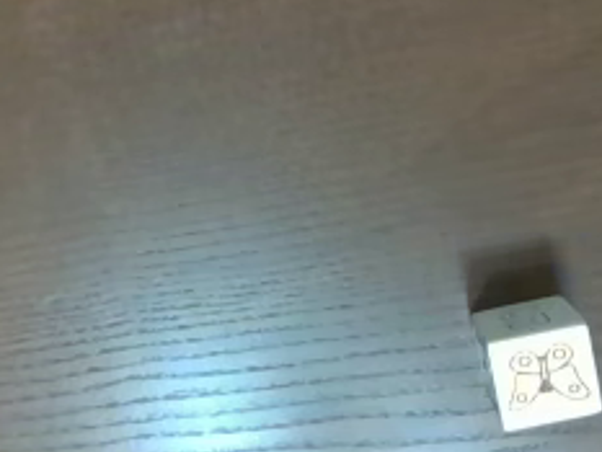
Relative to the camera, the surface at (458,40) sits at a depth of 27 cm.
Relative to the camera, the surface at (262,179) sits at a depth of 28 cm.
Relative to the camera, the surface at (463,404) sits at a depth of 29 cm.
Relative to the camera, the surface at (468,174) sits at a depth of 27 cm.
